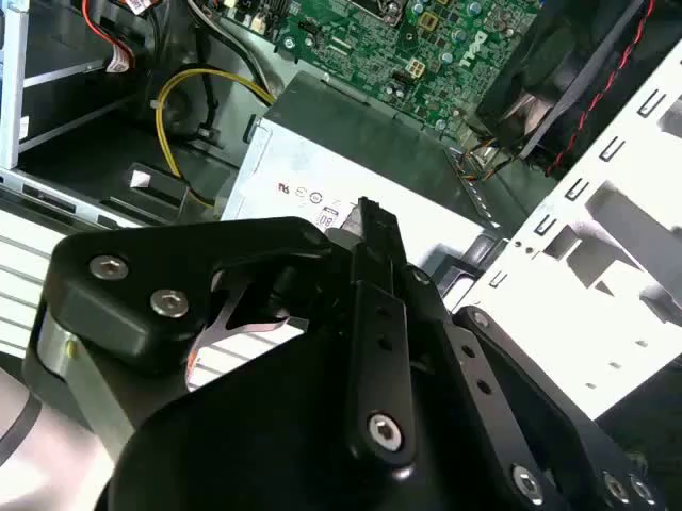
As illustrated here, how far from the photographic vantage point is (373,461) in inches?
2.37

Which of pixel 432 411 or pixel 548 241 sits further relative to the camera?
pixel 548 241

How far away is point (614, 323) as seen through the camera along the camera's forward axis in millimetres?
455

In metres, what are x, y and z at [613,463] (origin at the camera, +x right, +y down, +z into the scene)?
(0.055, 0.043, 0.084)

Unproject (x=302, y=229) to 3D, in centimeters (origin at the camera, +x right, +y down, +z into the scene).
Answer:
(-1.1, -0.6, 12.0)

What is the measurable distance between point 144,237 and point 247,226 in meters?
0.027

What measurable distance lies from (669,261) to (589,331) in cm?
19.3

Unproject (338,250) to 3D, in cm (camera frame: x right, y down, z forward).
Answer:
(0.0, 0.0, 12.7)

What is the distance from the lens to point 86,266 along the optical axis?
75 mm

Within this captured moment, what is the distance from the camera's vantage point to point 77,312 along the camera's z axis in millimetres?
72

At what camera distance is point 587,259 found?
38.9 cm

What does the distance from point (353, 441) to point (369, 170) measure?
16.6 centimetres

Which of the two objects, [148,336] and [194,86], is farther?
[194,86]

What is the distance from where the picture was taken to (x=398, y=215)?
22.4 cm

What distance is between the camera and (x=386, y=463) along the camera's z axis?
0.198 ft

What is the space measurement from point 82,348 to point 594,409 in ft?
2.009

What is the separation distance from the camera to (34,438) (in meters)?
0.391

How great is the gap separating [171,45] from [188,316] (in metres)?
0.318

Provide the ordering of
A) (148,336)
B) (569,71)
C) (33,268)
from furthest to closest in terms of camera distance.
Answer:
(33,268) → (569,71) → (148,336)

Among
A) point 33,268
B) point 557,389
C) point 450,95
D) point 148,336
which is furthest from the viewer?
point 450,95

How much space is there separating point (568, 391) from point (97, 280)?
572 millimetres

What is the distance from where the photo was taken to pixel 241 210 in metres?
0.227

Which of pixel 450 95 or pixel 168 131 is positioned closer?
pixel 450 95
